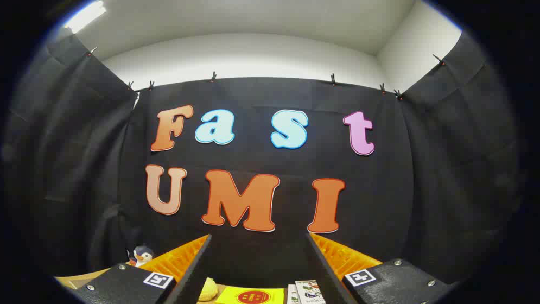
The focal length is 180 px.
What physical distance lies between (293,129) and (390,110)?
0.692 m

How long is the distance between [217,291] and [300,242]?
1.626 feet

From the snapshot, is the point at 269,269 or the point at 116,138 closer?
the point at 269,269

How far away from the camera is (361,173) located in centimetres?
83.3

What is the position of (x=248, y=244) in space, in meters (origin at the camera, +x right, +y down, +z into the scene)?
(-0.098, 0.511, 0.754)

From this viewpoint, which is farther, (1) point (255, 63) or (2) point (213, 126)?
(1) point (255, 63)

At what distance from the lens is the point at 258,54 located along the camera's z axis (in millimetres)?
1969

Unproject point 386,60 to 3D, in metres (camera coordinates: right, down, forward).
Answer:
(1.874, -1.717, 2.020)

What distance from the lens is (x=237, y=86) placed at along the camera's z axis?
1054 mm

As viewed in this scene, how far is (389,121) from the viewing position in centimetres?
92.1

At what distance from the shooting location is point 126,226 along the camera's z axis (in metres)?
0.803

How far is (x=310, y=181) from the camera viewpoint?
32.93 inches

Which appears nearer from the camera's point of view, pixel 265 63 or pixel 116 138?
pixel 116 138

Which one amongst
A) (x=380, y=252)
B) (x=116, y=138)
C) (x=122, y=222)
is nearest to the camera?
(x=380, y=252)

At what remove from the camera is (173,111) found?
3.383 feet

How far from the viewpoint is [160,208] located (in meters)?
0.840

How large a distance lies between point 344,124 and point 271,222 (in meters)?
0.711

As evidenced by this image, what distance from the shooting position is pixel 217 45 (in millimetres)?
1999

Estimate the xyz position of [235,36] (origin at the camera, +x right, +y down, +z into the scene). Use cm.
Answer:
(-47.9, -199.0, 208.6)

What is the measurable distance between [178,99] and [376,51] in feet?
10.161

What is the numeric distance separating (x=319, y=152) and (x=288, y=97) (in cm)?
41.0

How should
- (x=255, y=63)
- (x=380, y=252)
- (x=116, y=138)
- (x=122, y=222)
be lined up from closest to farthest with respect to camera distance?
(x=380, y=252) → (x=122, y=222) → (x=116, y=138) → (x=255, y=63)

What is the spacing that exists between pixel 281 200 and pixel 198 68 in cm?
200.8
